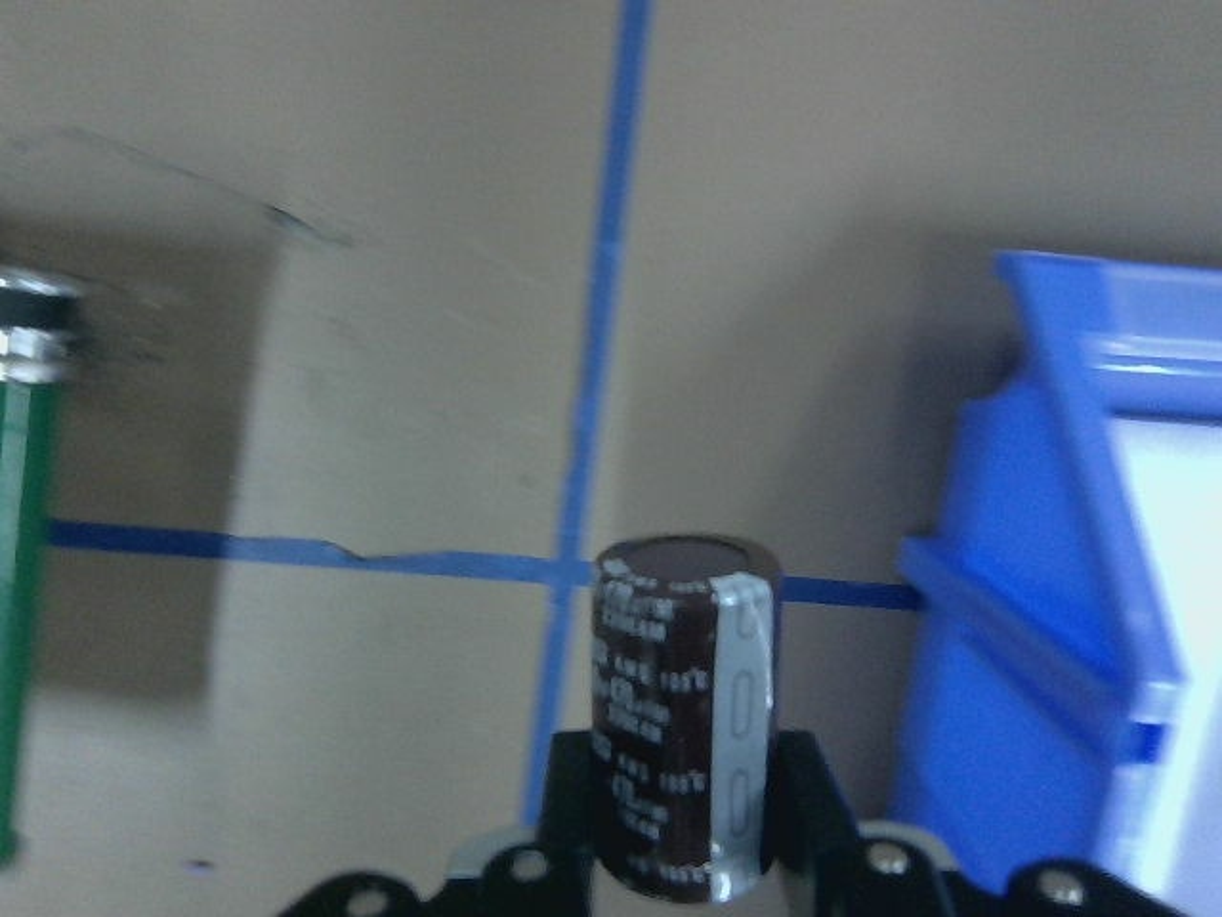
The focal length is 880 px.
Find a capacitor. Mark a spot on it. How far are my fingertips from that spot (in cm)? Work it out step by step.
Where the fingertips would meet: at (682, 784), depth ≈ 16.0 cm
Capacitor: at (684, 602), depth ≈ 13.1 cm
Forward = object depth − fingertip depth = 13.1 − 16.0 = -2.9 cm
Right of the fingertips ≈ -0.2 cm
Down from the fingertips ≈ -3.8 cm
Straight-line distance = √(forward² + right² + down²) = √((-2.9)² + (-0.2)² + (-3.8)²) = 4.8 cm
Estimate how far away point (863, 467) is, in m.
0.323
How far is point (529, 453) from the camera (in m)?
0.312
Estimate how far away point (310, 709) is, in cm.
32.3
